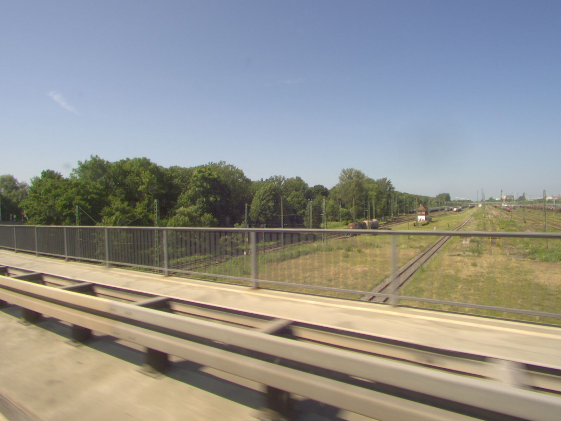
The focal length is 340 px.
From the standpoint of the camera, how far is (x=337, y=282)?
44.4 meters

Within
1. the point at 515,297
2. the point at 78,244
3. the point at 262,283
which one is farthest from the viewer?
the point at 262,283

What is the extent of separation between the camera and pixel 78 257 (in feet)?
31.0

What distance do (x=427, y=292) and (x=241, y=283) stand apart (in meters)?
22.8

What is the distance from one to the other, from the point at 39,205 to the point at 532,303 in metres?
78.0

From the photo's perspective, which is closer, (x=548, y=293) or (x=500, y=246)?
(x=548, y=293)

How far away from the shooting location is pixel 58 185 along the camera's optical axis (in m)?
72.0

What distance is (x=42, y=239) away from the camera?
1116cm

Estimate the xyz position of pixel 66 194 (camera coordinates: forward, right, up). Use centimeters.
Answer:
(6843, -4254, 298)

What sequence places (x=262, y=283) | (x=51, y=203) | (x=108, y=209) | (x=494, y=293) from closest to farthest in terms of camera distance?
(x=494, y=293)
(x=262, y=283)
(x=51, y=203)
(x=108, y=209)

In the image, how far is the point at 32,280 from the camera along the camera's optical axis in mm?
4503

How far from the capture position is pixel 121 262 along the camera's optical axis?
818 centimetres

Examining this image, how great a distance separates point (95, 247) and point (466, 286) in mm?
42650

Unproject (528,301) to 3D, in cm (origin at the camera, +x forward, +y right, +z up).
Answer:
(3426, 2478, -875)

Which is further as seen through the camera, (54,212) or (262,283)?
(54,212)

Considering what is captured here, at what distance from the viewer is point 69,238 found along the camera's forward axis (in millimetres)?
9884

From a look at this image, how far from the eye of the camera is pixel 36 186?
73.3 meters

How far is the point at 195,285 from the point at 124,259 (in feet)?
120

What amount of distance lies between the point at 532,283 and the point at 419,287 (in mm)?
14636

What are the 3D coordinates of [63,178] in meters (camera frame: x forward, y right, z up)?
(73.82, -46.49, 6.66)

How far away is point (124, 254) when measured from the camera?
8.08 m

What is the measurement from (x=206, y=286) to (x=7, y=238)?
2995 centimetres

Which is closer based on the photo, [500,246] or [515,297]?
[515,297]
